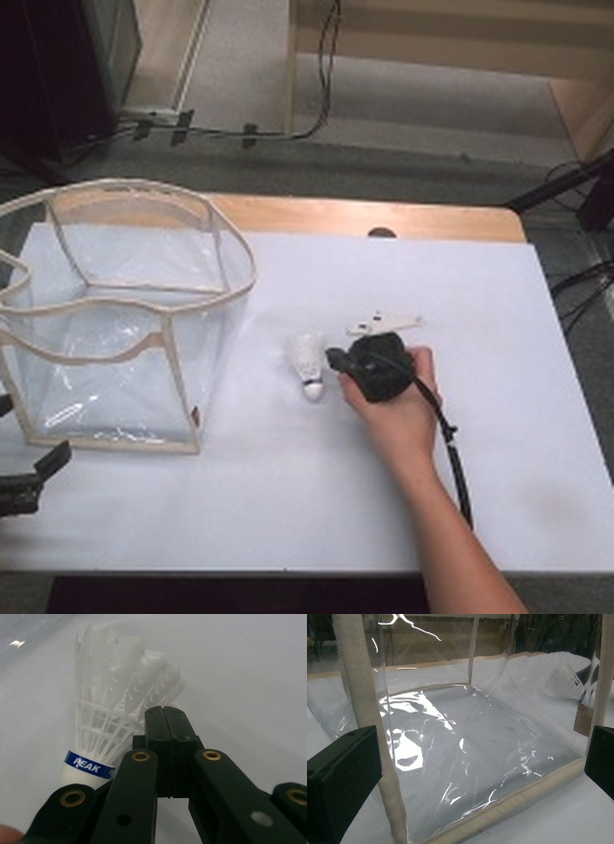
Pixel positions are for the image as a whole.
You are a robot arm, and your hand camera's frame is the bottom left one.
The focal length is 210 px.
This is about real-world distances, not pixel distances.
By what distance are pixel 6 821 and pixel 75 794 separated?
0.08 metres

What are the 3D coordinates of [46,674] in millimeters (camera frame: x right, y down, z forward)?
(-83, -42, 160)

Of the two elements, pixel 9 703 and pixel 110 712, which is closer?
pixel 110 712

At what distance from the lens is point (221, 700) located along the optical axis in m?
0.14

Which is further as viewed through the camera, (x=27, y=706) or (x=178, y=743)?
(x=27, y=706)

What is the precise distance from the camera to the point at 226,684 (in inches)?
5.86

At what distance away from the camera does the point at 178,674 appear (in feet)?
0.49

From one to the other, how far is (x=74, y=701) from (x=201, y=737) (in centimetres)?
9.1

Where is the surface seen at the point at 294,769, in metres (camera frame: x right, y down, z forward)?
(0.080, 0.023, 0.120)

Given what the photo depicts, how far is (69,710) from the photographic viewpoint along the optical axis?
5.65 inches

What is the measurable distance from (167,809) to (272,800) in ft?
0.20

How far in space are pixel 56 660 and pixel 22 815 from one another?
11.7 cm

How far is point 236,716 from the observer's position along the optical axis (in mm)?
137

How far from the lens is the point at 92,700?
0.408 feet

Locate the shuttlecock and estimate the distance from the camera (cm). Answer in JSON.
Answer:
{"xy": [108, 710], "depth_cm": 11.8}

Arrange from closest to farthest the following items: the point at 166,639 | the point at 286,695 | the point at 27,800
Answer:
the point at 27,800
the point at 286,695
the point at 166,639

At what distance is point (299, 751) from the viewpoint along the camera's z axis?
0.408ft

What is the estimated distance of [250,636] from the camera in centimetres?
17.0
